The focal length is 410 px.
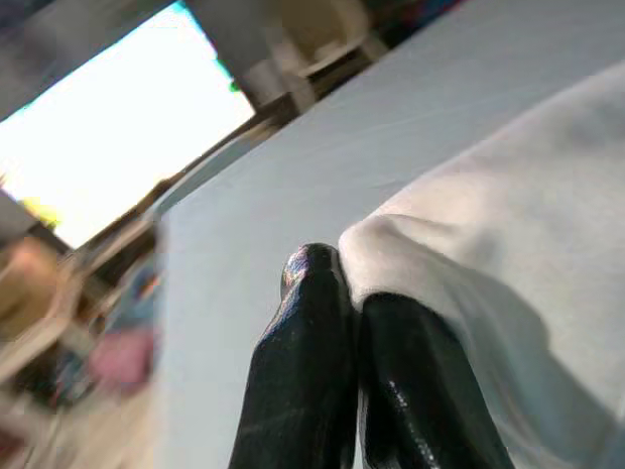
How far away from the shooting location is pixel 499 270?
0.088m

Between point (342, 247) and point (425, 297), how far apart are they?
0.074ft

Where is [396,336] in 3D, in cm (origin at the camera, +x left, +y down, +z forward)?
(-1.3, 1.5, 6.2)

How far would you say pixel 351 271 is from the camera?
0.251 ft

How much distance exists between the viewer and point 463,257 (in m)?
0.085

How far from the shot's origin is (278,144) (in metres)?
0.806

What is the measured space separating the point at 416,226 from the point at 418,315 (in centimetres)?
3.3

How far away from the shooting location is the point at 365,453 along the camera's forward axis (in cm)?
6.6

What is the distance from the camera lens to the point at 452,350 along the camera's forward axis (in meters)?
0.063

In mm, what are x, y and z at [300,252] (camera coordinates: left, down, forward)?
(3, 4, 89)

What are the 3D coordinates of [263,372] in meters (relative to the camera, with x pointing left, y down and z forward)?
(0.007, 0.021, 0.062)

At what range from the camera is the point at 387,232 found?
93 mm

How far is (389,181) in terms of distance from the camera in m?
0.417

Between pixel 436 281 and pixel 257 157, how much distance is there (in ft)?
2.508

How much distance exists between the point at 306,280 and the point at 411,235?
0.034 metres

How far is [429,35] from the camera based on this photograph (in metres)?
0.846
